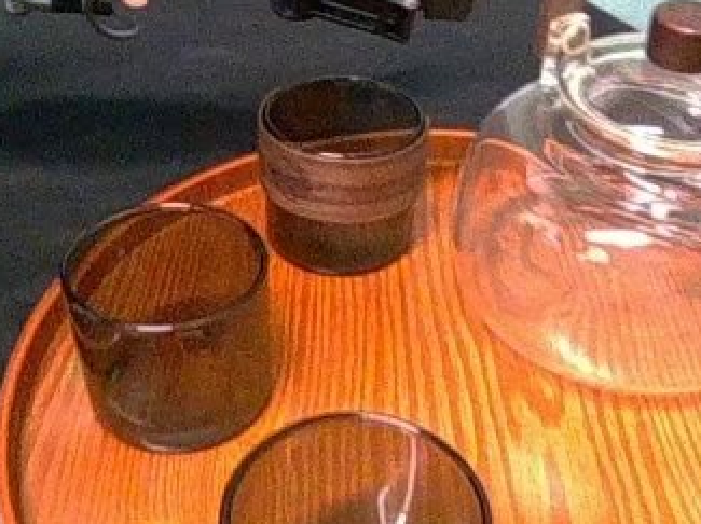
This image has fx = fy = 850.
**Who's closer to the camera, the point at (275, 35) or the point at (160, 311)?
A: the point at (275, 35) B: the point at (160, 311)**
B

**Who's closer to the camera, the point at (322, 365) or the point at (59, 225)?
A: the point at (322, 365) B: the point at (59, 225)**
A

**camera to the point at (574, 363) distance pls
A: 59.4 centimeters B: 30.4 centimeters**
B

**Report the depth value at the point at (507, 367).
A: 32.6 centimeters B: 49.7 centimeters**
A

**Please tell me the depth of the point at (598, 300) as seen from the camera.
A: 17.9 centimeters B: 29.2 centimeters C: 11.0 centimeters D: 47.6 centimeters**
B

